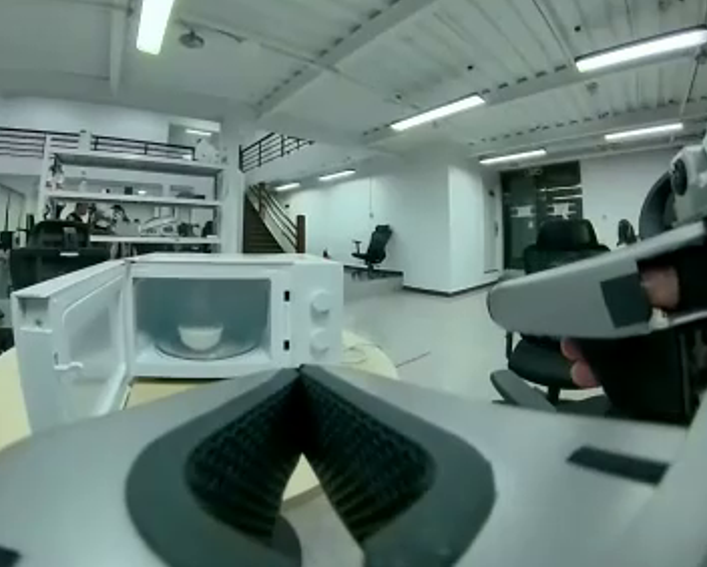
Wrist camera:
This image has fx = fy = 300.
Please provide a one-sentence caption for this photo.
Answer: A gripper is positioned before an open appliance in a spacious room with office chairs and overhead lights.
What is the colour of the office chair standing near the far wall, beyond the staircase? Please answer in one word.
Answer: Black
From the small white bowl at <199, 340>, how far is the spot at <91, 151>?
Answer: ~2.82 m.
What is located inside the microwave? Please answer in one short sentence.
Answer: A bowl is inside the microwave.
